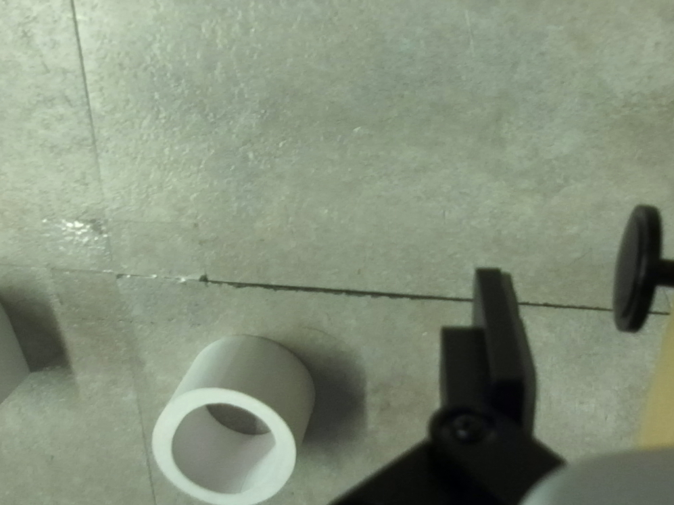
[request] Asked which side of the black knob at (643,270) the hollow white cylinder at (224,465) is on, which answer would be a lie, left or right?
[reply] right
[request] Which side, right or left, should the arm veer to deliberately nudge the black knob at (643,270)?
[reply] right
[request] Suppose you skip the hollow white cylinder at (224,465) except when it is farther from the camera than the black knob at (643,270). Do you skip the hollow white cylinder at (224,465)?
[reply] no
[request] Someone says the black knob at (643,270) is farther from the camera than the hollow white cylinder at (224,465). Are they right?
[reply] no
